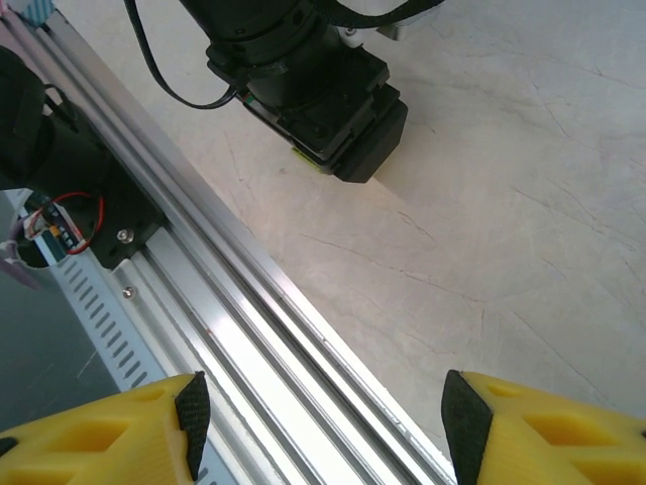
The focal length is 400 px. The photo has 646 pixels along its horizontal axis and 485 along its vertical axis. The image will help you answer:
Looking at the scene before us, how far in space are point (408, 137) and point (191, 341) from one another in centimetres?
22.8

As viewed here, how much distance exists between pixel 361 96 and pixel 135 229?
0.234 meters

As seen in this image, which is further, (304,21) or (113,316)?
(113,316)

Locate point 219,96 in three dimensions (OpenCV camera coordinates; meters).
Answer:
(-0.091, -0.135, 0.363)

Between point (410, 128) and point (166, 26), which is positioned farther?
point (166, 26)

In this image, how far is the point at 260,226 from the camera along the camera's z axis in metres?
0.316

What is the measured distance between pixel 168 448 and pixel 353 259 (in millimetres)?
224

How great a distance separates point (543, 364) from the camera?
23.6 cm

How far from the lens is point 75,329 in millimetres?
344

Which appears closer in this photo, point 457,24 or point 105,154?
point 457,24

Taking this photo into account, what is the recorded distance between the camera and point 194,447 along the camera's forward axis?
8.5 cm

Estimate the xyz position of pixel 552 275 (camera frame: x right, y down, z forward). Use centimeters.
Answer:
(14.7, 2.0, 24.7)

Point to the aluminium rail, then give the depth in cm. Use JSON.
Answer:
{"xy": [252, 333], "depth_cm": 29.6}

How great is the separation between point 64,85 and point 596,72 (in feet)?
1.650

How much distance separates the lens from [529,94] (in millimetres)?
279

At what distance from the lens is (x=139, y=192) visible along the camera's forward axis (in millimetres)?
350

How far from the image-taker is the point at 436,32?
314mm

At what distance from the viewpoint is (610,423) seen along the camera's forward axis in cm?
6.5
